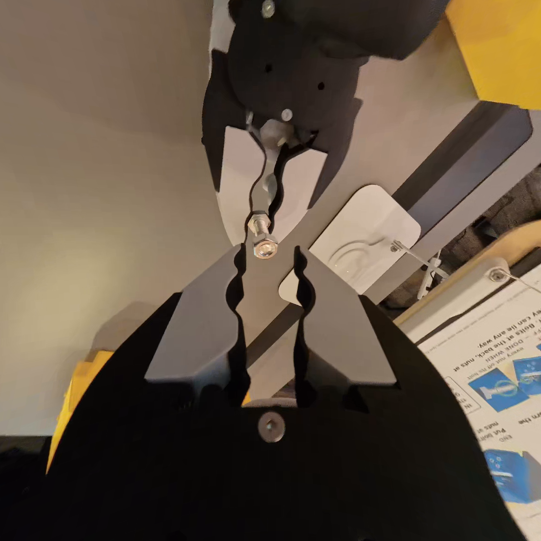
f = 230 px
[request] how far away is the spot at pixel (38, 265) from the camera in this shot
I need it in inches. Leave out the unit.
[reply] 10.7
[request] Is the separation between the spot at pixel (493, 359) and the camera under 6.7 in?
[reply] Nope
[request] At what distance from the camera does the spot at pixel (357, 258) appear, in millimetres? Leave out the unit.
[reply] 370
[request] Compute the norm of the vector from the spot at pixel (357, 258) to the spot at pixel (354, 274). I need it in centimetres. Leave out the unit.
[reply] 3.5
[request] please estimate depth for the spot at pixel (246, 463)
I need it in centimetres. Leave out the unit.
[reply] 4.4
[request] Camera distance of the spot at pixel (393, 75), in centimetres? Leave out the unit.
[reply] 24.2
